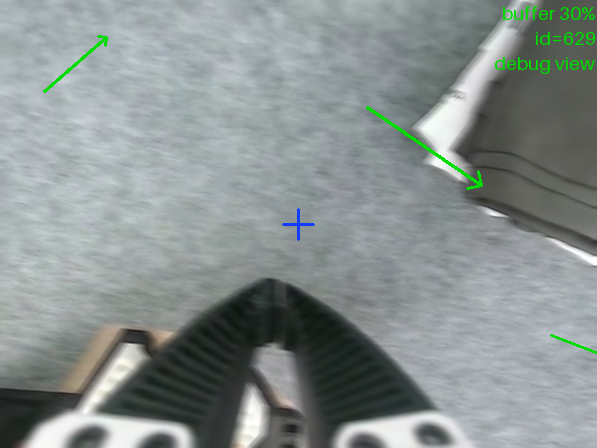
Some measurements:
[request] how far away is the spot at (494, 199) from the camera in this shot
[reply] about 164 mm
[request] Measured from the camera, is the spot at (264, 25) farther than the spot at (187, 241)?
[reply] no
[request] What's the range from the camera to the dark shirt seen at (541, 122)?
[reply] about 164 mm
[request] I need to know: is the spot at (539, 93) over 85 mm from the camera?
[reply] yes
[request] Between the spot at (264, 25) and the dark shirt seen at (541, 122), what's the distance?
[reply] about 125 mm
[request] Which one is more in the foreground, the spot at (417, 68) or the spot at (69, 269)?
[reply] the spot at (417, 68)
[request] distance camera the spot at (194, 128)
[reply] about 207 mm
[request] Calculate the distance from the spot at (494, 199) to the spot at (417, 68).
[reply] about 77 mm
